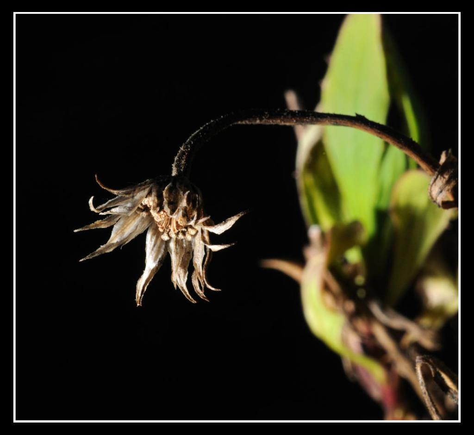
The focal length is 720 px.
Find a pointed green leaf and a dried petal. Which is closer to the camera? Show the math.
Pointed green leaf: pixel (364, 99), depth: about 14.2 cm
Dried petal: pixel (151, 261), depth: about 11.8 cm
Comparison: 11.8 < 14.2
Closer: dried petal
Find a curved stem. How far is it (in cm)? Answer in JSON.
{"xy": [300, 120], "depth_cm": 11.0}
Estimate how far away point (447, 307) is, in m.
0.153
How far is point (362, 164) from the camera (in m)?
0.147
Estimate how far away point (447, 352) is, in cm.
17.4
